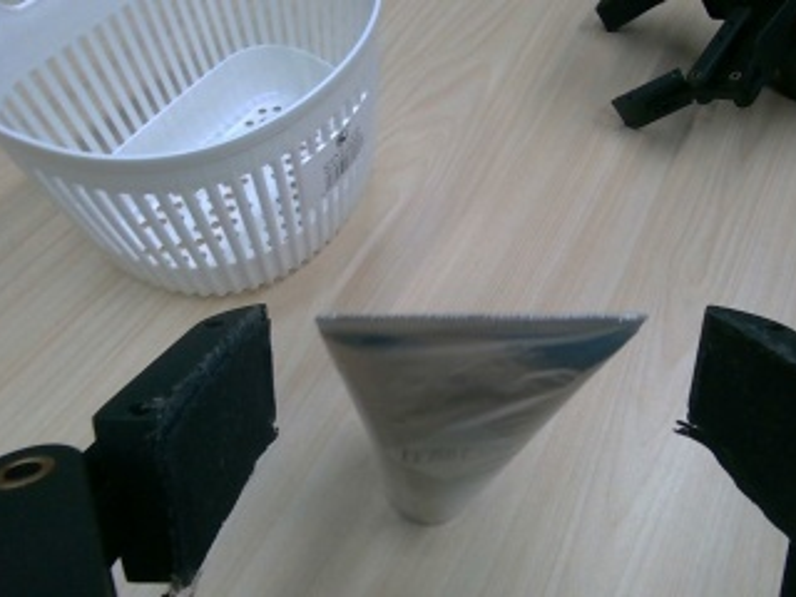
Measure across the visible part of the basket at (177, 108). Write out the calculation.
Actual span ≈ 13.5 cm
Opposite edges: (3, 148), (371, 148)
Span in the image = 371 − 3 = 368 px
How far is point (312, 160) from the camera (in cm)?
20.7
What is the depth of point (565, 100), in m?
0.344
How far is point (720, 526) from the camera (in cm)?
22.4
